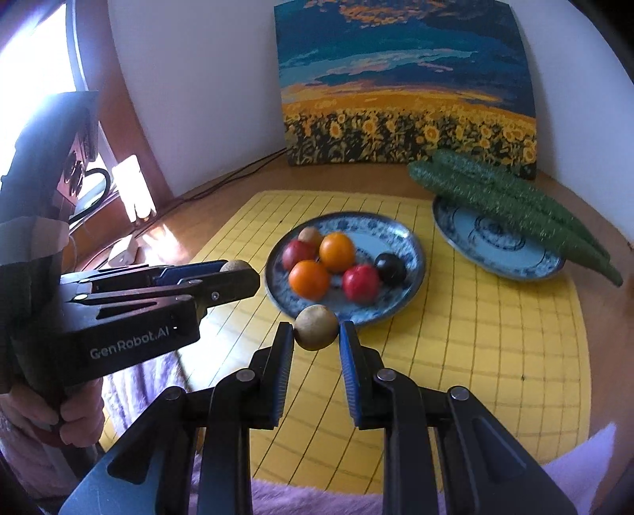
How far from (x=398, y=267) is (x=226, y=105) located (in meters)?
0.49

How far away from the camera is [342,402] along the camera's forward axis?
0.482 feet

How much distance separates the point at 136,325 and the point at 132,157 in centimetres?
53.1

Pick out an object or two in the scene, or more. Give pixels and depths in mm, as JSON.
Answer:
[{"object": "sunflower painting", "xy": [408, 87], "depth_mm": 312}]

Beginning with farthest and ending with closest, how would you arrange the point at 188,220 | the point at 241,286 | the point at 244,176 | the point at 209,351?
the point at 244,176 → the point at 188,220 → the point at 209,351 → the point at 241,286

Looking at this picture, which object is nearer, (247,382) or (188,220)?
(247,382)

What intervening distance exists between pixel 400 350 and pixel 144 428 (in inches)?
6.47

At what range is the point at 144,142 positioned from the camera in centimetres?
38.7

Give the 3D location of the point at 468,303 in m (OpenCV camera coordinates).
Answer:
(0.128, 0.032, 0.177)

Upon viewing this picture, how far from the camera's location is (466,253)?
0.19 meters

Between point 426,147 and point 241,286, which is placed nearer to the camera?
point 241,286

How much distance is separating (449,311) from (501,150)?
0.34 m

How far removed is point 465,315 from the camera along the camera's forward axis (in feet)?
0.56

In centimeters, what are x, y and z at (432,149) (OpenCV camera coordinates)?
(19.7, -20.0, 35.2)

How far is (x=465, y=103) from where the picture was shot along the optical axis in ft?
0.94

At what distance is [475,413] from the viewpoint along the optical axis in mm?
53

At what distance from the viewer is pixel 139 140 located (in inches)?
14.75

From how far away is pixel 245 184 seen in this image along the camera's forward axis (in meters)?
0.44
